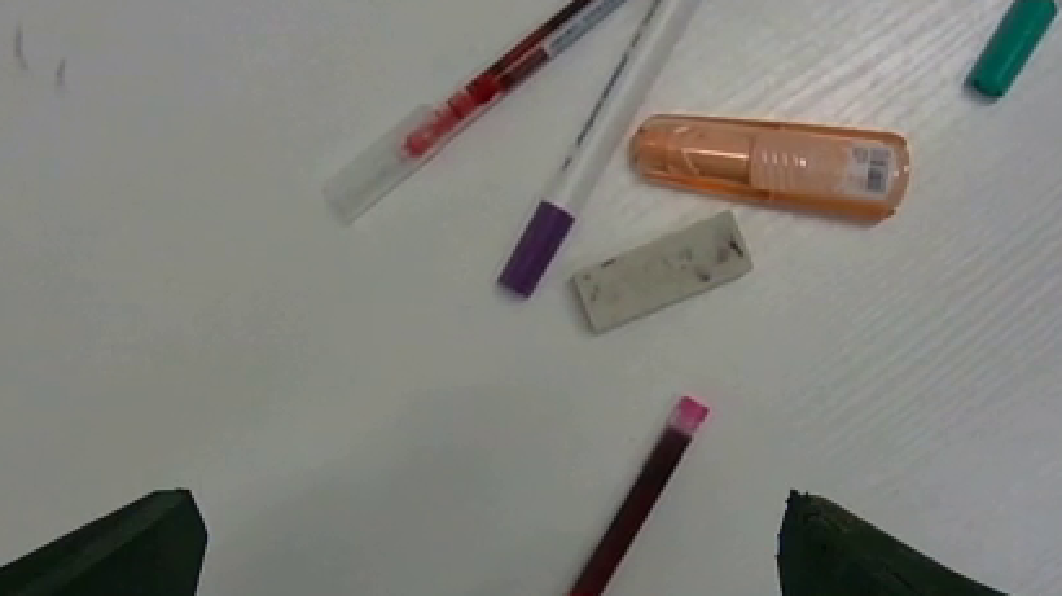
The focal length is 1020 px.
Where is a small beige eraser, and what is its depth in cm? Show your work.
Position in the image: (698, 257)
Opposite edges: (581, 305), (743, 241)
Apparent span = √((743 - 581)² + (305 - 241)²) = 174 px
True span ≈ 5.5 cm
Depth = focal length × true span / apparent span = 1020 × 5.5 / 174 = 32.2 cm
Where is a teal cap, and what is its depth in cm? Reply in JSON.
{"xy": [1024, 24], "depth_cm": 31.0}
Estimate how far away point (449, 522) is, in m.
0.34
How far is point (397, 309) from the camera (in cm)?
33.8
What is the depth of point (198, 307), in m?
0.34
